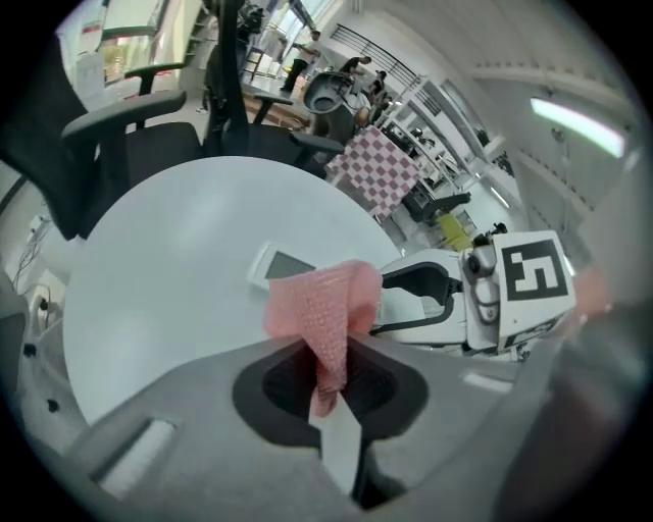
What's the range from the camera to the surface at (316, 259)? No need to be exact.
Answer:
about 20 centimetres
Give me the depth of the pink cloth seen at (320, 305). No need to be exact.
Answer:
about 9 centimetres
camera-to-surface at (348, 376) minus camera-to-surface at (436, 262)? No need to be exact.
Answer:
about -6 centimetres
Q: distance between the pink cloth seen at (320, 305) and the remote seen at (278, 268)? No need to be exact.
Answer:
about 9 centimetres
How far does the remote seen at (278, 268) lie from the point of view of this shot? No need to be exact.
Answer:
about 16 centimetres
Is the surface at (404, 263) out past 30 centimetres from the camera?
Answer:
no
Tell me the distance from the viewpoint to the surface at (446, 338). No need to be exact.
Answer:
about 10 centimetres
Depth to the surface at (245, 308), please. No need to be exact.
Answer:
about 13 centimetres
